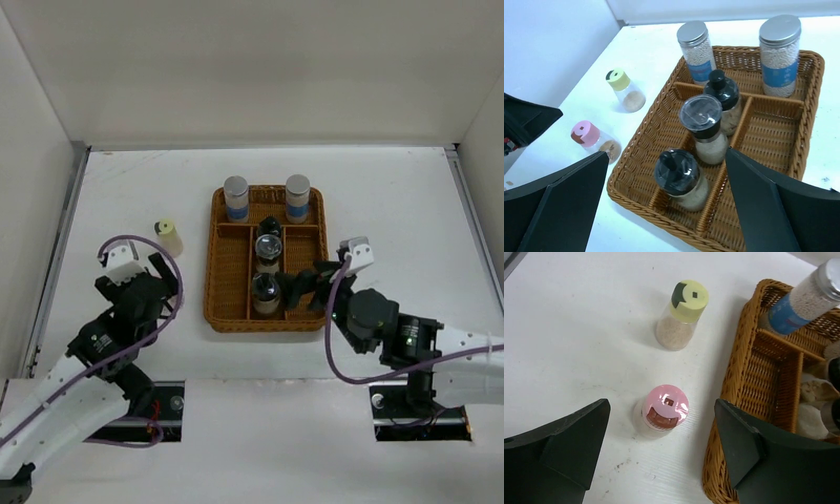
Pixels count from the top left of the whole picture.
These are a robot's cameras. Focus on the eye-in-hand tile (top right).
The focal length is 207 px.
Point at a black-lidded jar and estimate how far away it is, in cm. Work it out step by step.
Pixel: (680, 178)
Endpoints: (668, 195), (697, 162)
Size in the image = √((697 - 668)² + (195 - 162)²) = 44 px
Real size ≈ 6.3 cm
Distance from the camera = focal length · real size / size in the image = 207 · 6.3 / 44 = 29.6 cm
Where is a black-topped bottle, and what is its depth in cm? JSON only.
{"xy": [722, 99], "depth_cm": 32.7}
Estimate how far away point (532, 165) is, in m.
0.558
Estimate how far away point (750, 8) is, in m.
0.600
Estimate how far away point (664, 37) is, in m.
0.684
